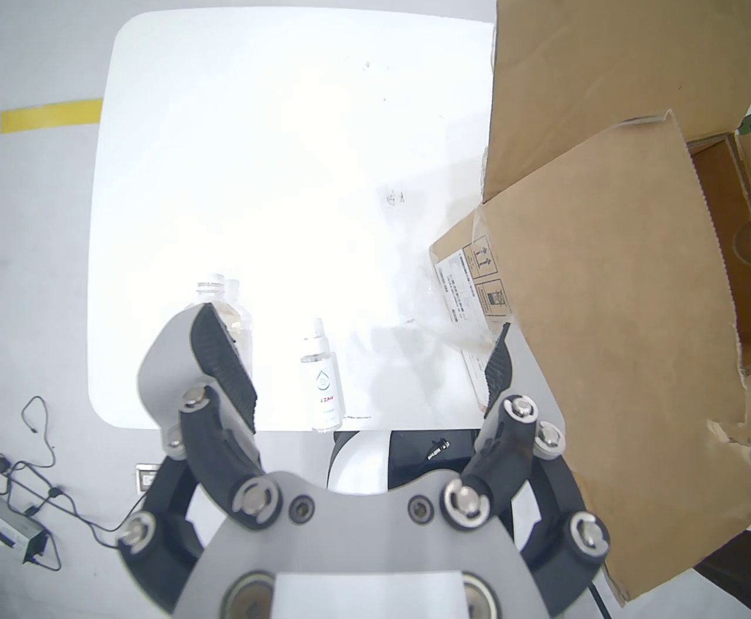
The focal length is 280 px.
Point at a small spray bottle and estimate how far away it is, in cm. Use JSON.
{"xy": [319, 370], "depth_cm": 33.3}
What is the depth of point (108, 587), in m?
0.88
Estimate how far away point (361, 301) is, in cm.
37.7
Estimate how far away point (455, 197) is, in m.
0.38
